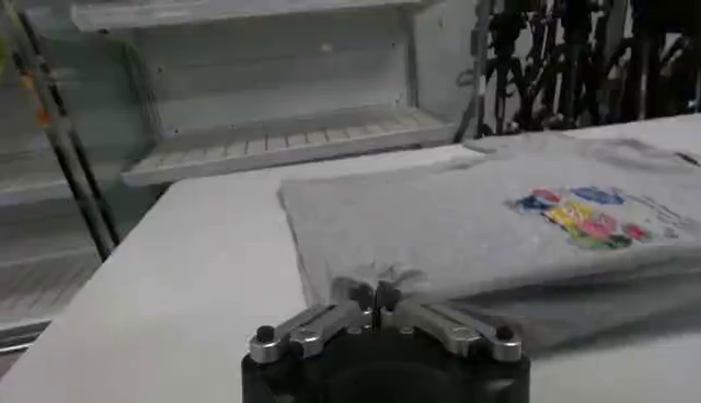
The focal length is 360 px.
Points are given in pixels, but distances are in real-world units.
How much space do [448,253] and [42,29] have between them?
0.901 metres

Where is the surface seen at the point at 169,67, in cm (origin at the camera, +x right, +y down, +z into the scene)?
(-59.1, -45.0, 116.4)

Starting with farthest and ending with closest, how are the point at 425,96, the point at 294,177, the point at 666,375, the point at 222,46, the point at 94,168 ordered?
the point at 425,96, the point at 222,46, the point at 94,168, the point at 294,177, the point at 666,375

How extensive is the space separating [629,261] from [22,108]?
1.554 meters

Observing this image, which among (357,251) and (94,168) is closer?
(357,251)

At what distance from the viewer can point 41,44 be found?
71.2 centimetres

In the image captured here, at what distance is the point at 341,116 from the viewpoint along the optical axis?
127.5 cm

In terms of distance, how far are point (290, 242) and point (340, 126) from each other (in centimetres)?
80.6

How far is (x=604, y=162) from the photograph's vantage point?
533 mm

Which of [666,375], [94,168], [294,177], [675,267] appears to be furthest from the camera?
[94,168]

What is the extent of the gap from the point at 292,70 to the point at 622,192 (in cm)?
106.6

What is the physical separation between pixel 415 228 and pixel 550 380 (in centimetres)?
19.7

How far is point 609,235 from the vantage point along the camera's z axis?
35.7 cm

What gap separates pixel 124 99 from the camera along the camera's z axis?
1.056 meters

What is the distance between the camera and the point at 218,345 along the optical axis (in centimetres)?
28.1

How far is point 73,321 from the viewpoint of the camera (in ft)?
1.050

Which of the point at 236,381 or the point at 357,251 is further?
the point at 357,251

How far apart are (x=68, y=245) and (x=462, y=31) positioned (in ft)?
4.840

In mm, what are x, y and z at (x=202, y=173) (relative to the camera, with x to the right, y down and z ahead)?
(-397, -87, 957)

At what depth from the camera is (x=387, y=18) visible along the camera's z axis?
123.6 centimetres

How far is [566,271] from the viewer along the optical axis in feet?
0.997

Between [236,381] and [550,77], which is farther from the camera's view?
[550,77]

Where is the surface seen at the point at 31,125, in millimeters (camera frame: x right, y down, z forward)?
(-1024, -259, 1147)
